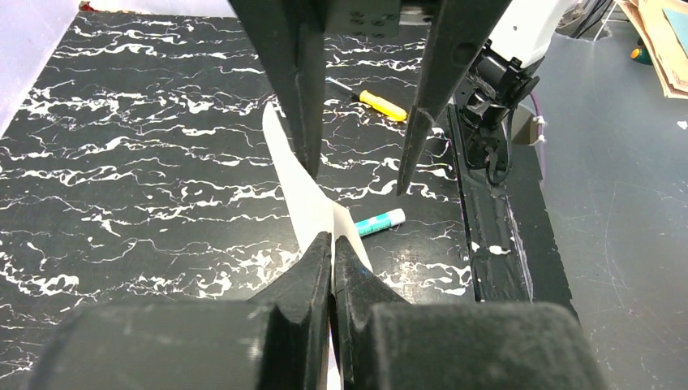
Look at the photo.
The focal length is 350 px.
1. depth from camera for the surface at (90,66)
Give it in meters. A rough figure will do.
Looks like 0.62 m.
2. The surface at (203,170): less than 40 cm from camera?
no
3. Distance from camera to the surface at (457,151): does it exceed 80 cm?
no
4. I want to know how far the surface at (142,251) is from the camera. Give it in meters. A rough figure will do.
The depth is 0.46 m.
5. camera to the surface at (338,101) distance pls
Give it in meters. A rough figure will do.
Roughly 0.59 m.
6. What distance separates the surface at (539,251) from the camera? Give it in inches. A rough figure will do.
Looks like 19 in.
